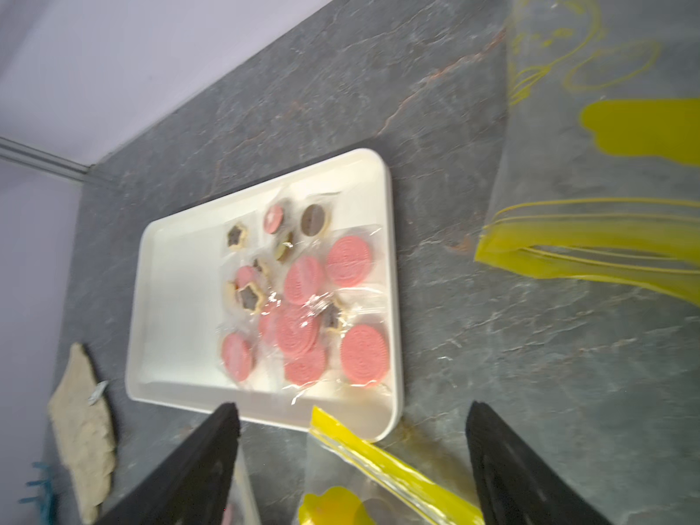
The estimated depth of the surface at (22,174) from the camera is 62.1 centimetres.
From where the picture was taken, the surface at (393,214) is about 26.1 centimetres away.
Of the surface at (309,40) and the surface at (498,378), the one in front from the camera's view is the surface at (498,378).
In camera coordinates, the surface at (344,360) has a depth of 25.4 centimetres.
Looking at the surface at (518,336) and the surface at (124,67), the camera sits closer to the surface at (518,336).
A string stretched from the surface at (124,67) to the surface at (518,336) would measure 59.7 centimetres.
